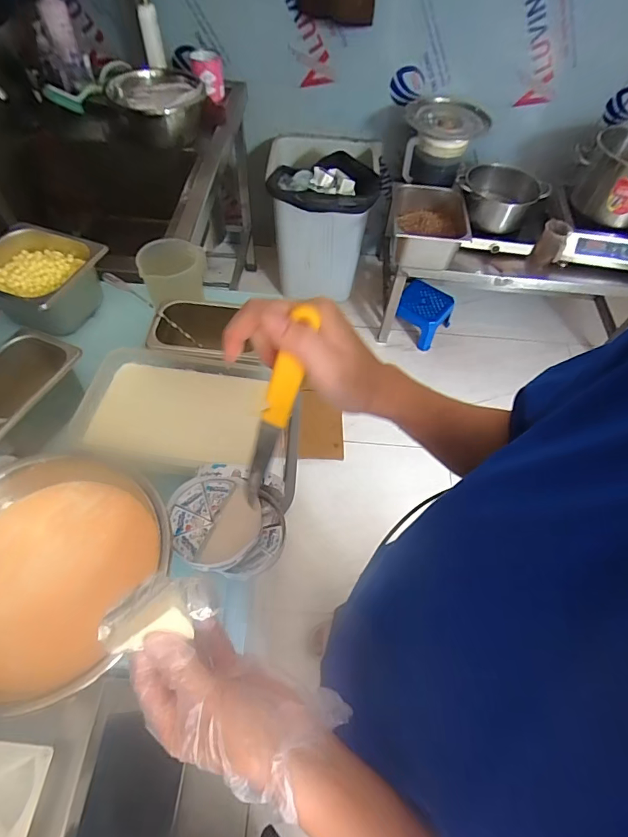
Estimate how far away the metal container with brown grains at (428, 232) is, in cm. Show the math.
Edges: (429, 186), (429, 271)
Physical size ≈ 30.7 cm
Apparent size = 271 - 186 = 85 px
Focal length ≈ 430 px
Depth = focal length × physical size / apparent size = 430 × 30.7 / 85 = 155.3 cm
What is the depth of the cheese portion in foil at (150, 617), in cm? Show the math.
Edges: (98, 634), (218, 608)
Physical size ≈ 8.2 cm
Apparent size = √((218 - 98)² + (634 - 608)²) = 123 px
Depth = focal length × physical size / apparent size = 430 × 8.2 / 123 = 28.7 cm
